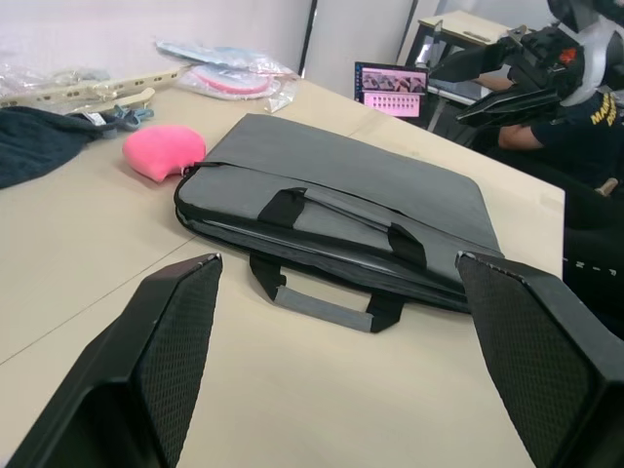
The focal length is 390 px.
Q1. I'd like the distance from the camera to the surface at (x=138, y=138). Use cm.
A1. Maybe 48.1 cm.

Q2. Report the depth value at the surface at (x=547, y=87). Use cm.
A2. Its depth is about 35.1 cm.

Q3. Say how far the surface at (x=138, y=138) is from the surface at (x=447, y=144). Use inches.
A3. Estimated: 23.6 in.

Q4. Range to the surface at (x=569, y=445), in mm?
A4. The depth is 62 mm.

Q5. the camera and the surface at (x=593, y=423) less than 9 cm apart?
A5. yes

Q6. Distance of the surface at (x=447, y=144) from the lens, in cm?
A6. 80.3 cm or so.

